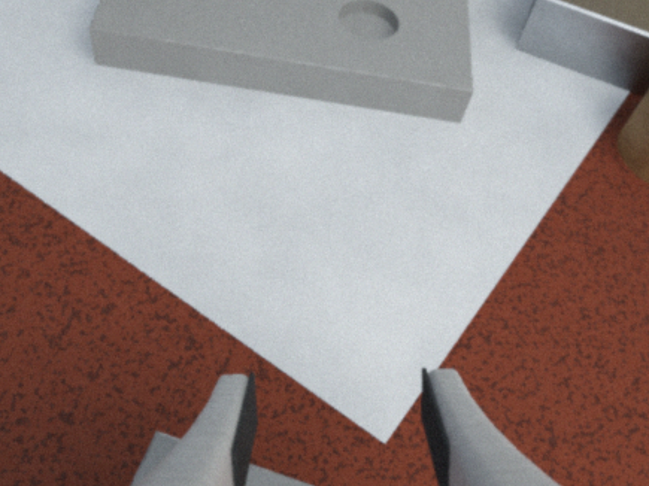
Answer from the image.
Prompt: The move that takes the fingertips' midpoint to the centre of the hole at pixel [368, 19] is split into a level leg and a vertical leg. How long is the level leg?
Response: 19 centimetres

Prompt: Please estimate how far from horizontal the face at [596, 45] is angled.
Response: 90°

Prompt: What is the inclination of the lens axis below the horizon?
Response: 53°

